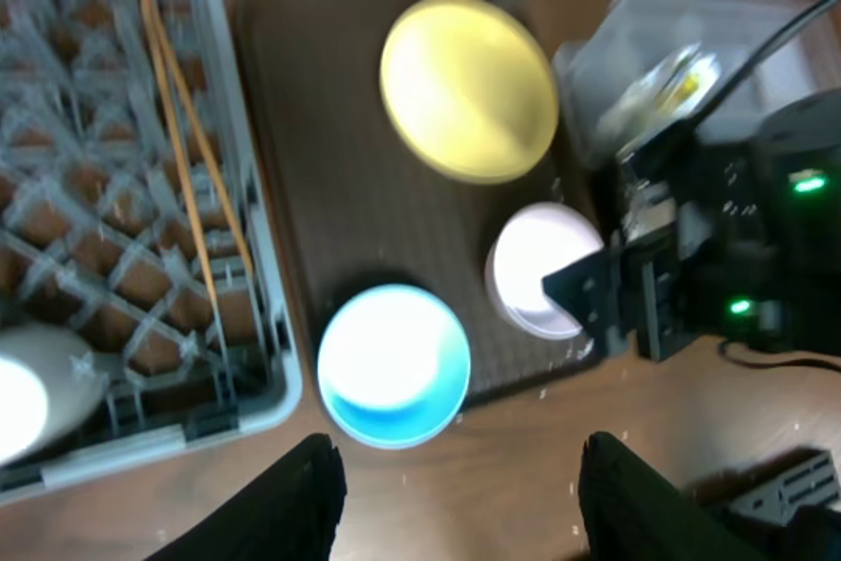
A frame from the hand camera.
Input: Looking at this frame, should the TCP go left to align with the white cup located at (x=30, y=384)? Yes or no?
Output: Yes
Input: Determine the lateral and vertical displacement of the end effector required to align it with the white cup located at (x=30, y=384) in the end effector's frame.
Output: 8.6 inches left, 3.5 inches down
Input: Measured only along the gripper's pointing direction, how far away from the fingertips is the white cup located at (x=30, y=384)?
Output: 5.4 inches
